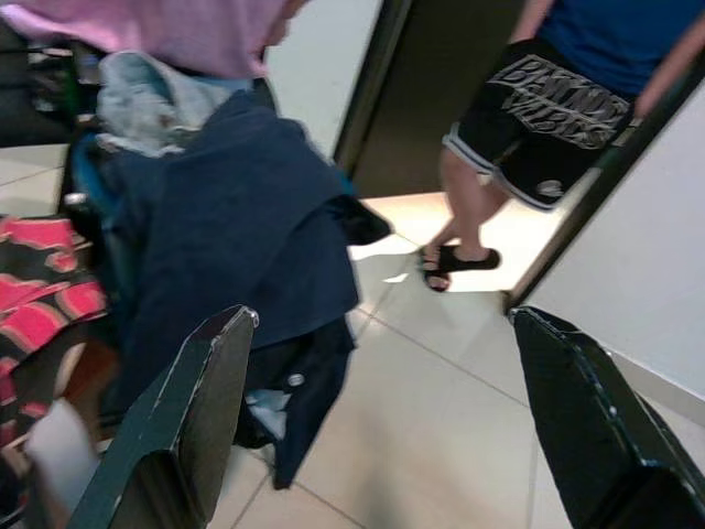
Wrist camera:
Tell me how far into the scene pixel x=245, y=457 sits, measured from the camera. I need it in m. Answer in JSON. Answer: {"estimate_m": 0.870}
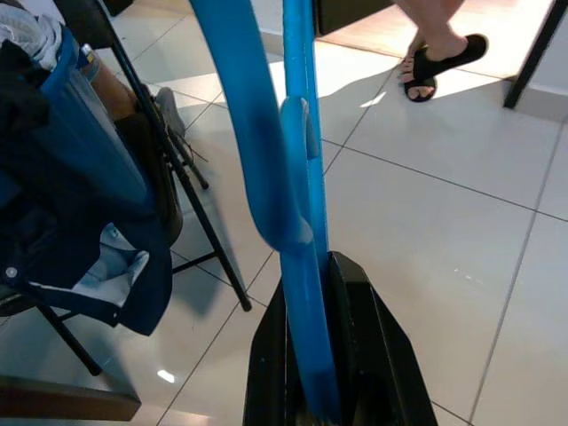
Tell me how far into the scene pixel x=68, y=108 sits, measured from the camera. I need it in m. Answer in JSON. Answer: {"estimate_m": 0.422}
